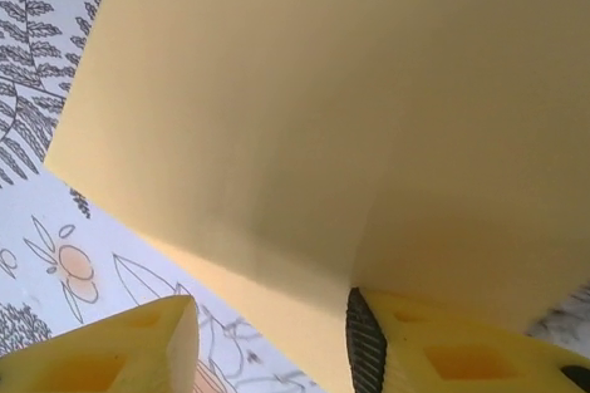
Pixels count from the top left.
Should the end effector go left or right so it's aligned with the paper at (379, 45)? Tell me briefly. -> The paper at (379, 45) lies to the gripper's right.
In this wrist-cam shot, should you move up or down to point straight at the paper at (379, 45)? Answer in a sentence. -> Going by the hand-eye camera, the hand must shift toward the paper at (379, 45) up.
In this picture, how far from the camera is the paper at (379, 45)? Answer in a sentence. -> The distance from the camera to the paper at (379, 45) comes out to 0.076m.
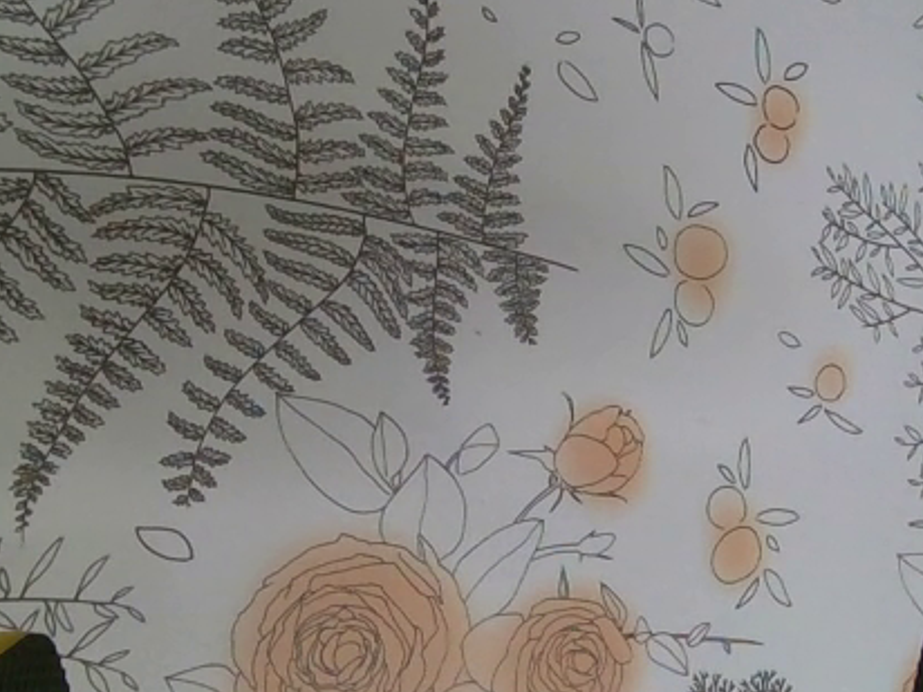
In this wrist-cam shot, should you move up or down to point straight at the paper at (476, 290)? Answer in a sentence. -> Going by the hand-eye camera, the hand must shift toward the paper at (476, 290) up.
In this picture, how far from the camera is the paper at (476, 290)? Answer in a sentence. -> The distance from the camera to the paper at (476, 290) comes out to 0.154m.
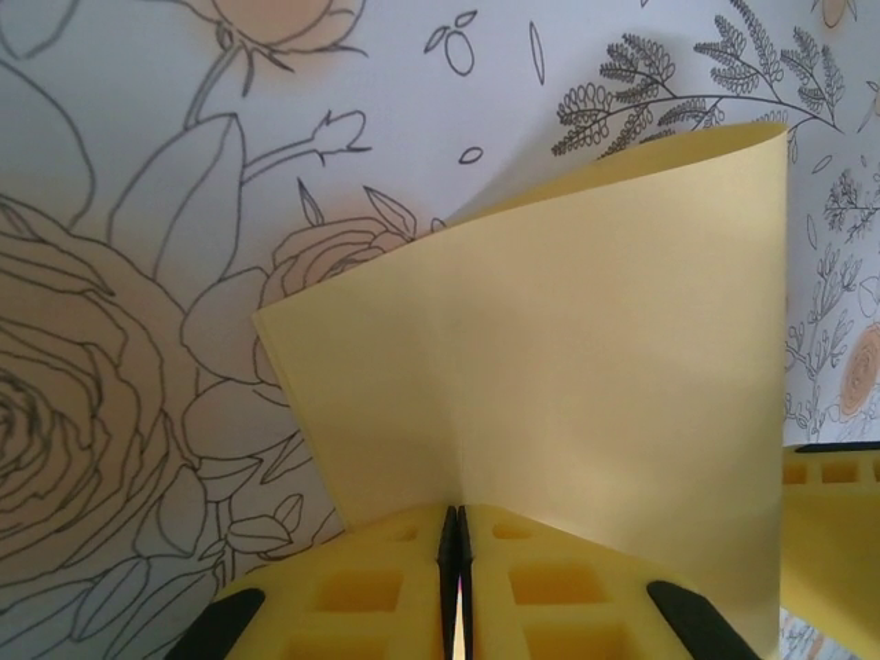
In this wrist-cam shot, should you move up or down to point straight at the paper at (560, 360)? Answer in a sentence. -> Going by the hand-eye camera, the hand must shift toward the paper at (560, 360) up.
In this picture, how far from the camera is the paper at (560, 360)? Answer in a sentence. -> The distance from the camera to the paper at (560, 360) comes out to 0.088m.
